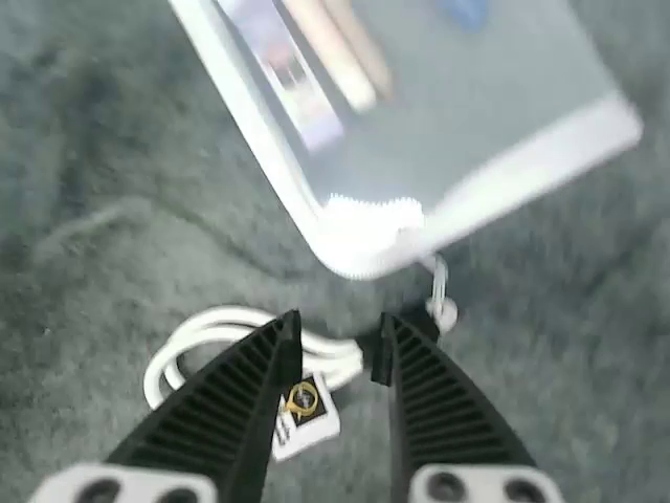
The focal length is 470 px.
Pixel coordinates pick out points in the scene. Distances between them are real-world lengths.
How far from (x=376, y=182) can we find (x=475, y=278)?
0.190 ft

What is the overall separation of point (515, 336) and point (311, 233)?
9.5cm

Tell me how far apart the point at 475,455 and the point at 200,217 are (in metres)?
0.16

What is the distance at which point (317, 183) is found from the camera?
204 mm

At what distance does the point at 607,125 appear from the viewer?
0.640ft

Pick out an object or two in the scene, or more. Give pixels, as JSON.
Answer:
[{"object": "white cord", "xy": [205, 336]}]

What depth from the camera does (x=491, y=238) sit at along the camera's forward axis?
19.8 cm

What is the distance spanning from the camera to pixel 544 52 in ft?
0.65

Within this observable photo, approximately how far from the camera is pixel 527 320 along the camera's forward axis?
19.6 cm

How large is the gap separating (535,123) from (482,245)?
0.06 meters

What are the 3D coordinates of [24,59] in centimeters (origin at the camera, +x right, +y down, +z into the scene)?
(-14.6, -8.8, 21.5)

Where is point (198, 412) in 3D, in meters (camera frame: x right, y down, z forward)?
(-0.030, 0.033, 0.098)

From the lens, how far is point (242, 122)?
0.20 m

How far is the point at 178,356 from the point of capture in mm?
204

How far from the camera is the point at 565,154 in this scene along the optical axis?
0.20 metres
